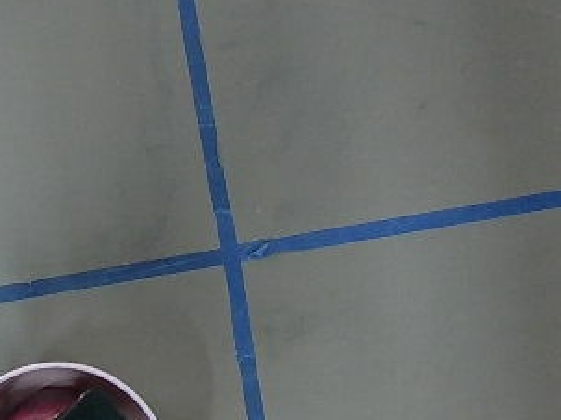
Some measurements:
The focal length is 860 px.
Input: Please verify whether the lens is less than 40 inches from the spot at pixel [282, 91]. Answer in JSON.
Output: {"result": true}
Input: How far apart are the spot at pixel [69, 167] and the spot at pixel [398, 152] in real space, point to point (inches)? Roughly is fine. Answer in JSON.
Output: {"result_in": 7}
Input: what is distance of the spot at pixel [398, 152] to the camera
Give it in inches. Roughly is fine. Answer in JSON.
Output: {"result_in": 20}
Input: please estimate depth for the spot at pixel [376, 365]
Give it in inches. Roughly is fine. Answer in JSON.
Output: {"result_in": 20}
Input: the camera and the spot at pixel [560, 243] less than 40 inches apart? Answer in JSON.
Output: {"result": true}
